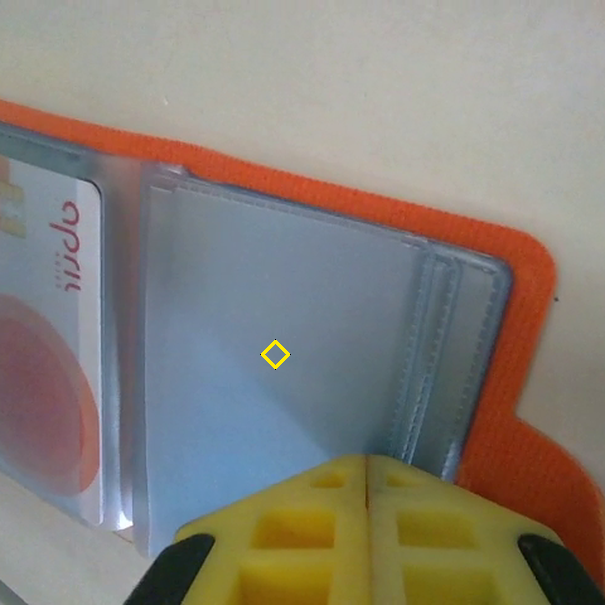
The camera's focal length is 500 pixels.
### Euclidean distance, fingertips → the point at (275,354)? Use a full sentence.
The separation between the fingertips and the point at (275,354) measures 29 millimetres.

